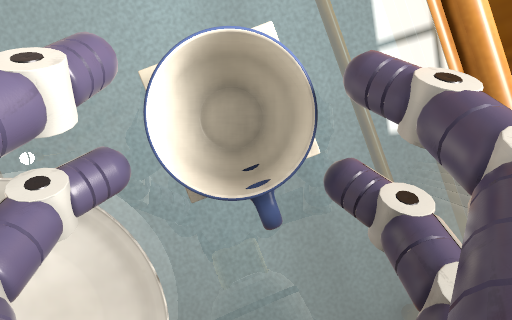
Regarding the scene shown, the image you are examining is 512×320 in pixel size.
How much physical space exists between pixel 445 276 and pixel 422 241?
0.020 m

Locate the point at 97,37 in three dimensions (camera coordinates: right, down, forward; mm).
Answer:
(-69, -53, 173)

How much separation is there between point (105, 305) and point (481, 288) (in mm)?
246

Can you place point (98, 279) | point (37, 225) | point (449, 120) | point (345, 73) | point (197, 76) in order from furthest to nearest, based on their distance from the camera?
point (98, 279) → point (197, 76) → point (345, 73) → point (37, 225) → point (449, 120)

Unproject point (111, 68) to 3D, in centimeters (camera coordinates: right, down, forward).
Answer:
(-6.3, -4.0, 17.3)

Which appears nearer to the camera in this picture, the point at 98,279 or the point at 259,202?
the point at 259,202

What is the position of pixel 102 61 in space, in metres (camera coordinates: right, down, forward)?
(-0.064, -0.041, 0.167)

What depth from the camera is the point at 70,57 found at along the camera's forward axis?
153 millimetres

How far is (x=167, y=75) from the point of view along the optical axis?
209 mm

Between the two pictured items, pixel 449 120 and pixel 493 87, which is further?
pixel 493 87

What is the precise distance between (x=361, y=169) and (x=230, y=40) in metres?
0.096

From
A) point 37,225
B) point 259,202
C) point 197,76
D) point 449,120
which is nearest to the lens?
point 449,120

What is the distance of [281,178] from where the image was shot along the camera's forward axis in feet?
0.672

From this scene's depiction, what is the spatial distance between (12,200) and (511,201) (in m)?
0.177

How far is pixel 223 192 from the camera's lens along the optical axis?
0.208 metres

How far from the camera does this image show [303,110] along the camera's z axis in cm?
21.7

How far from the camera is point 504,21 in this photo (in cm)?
70.5

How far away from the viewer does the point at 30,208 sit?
6.39 inches

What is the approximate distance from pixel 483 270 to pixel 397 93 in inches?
3.90

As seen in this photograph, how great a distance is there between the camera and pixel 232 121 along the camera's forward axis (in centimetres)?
25.5

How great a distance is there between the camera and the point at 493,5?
2.303 ft

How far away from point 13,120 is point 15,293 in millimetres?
67

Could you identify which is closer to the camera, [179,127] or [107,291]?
[179,127]
